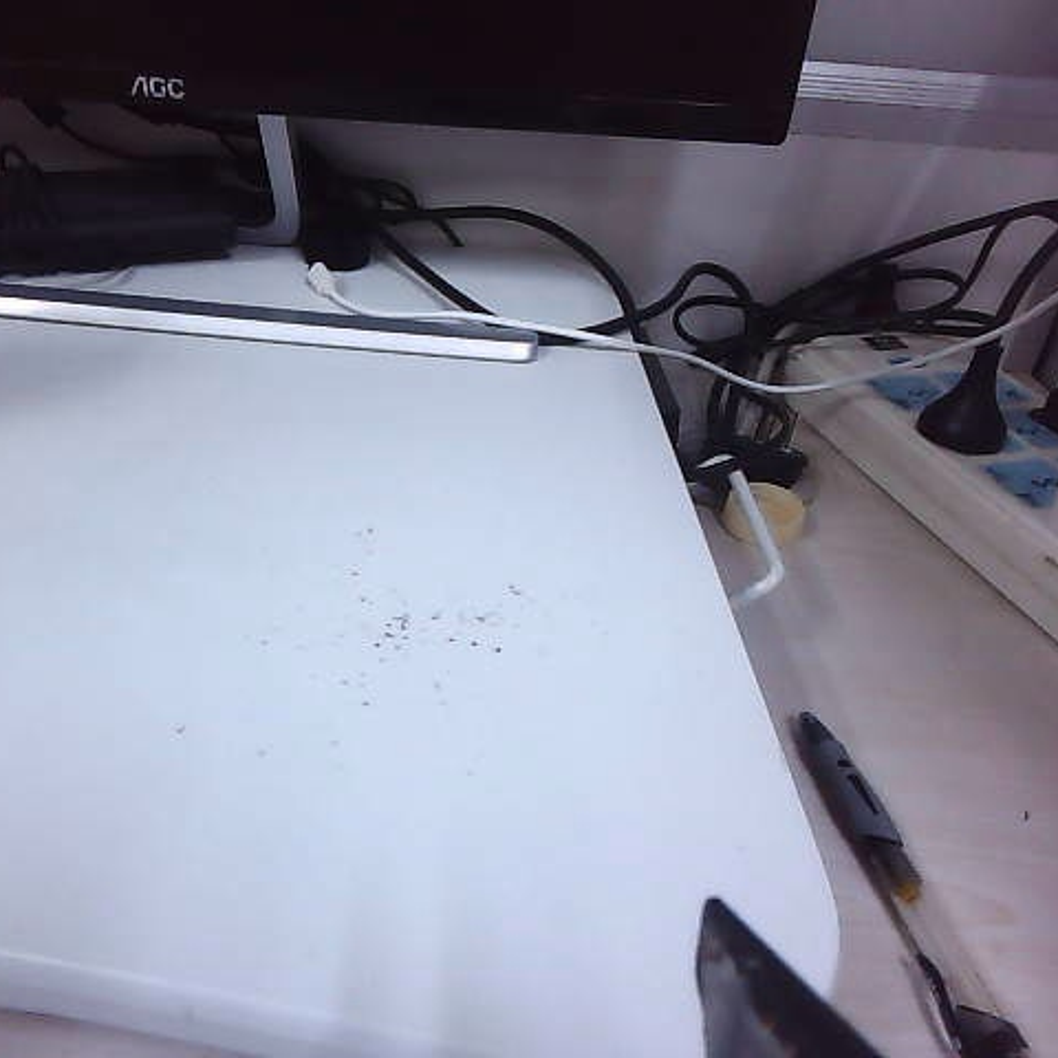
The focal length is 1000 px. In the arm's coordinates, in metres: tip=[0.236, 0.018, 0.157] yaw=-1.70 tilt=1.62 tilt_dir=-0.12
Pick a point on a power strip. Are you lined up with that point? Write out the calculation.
Power strip: pixel (962, 490)
Going straight down, the gripper lands: below the image
Offset right in the image ≈ 0.236 m
Offset up in the image ≈ 0.312 m
Image right, in the arm's axes = (cos(yaw), sin(yaw)) = (cos(-1.70), sin(-1.70)) = (-0.129, -0.992)
Image up, in the arm's axes = (-sin(yaw), cos(yaw)) = (0.992, -0.129)
Move = offset right * image right + offset up * image up = 0.236 * (-0.129, -0.992) + 0.312 * (0.992, -0.129) = (0.279, -0.274) m
New position = tip + move = (0.236, 0.018) + (0.279, -0.274) = (0.515, -0.256) m
Length of the move = sqrt(0.279^2 + (-0.274)^2) = 0.391 m
Lined up (within 0.02 m)? 0.391 >= 0.02, so no
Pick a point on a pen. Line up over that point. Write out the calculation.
Pen: pixel (871, 838)
Going straight down, the gripper lands: below the image
Offset right in the image ≈ 0.143 m
Offset up in the image ≈ 0.146 m
Image right, in the arm's axes = (cos(yaw), sin(yaw)) = (cos(-1.70), sin(-1.70)) = (-0.129, -0.992)
Image up, in the arm's axes = (-sin(yaw), cos(yaw)) = (0.992, -0.129)
Move = offset right * image right + offset up * image up = 0.143 * (-0.129, -0.992) + 0.146 * (0.992, -0.129) = (0.126, -0.161) m
New position = tip + move = (0.236, 0.018) + (0.126, -0.161) = (0.362, -0.143) m
Length of the move = sqrt(0.126^2 + (-0.161)^2) = 0.204 m
Lined up before moving (within 0.02 m)? 0.204 >= 0.02, so no
